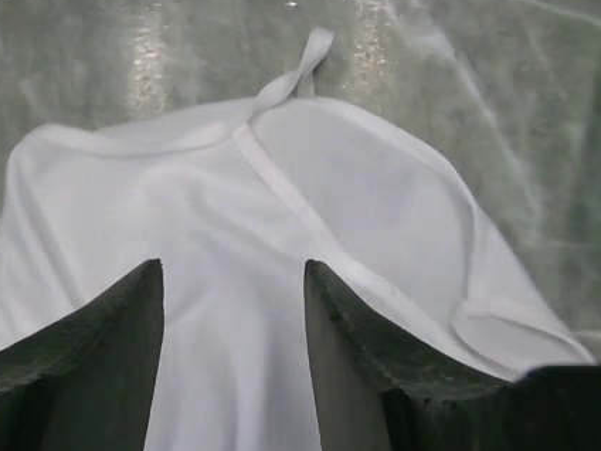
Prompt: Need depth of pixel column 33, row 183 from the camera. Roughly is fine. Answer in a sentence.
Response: Pixel column 33, row 183 lies at roughly 0.21 metres from the camera.

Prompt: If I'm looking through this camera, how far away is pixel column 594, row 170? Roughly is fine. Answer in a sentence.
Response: Pixel column 594, row 170 lies at roughly 0.23 metres from the camera.

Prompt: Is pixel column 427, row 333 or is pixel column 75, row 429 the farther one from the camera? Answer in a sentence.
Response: Between pixel column 427, row 333 and pixel column 75, row 429, the more distant from the lens is pixel column 427, row 333.

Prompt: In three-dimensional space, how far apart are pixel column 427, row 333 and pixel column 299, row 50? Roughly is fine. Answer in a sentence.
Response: Measured in 3D, the distance from pixel column 427, row 333 to pixel column 299, row 50 is 0.13 metres.

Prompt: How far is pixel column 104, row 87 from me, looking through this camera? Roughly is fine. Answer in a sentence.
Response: From the viewpoint of this photo, pixel column 104, row 87 is 0.23 metres away.

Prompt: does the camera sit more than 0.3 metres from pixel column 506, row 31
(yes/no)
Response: No

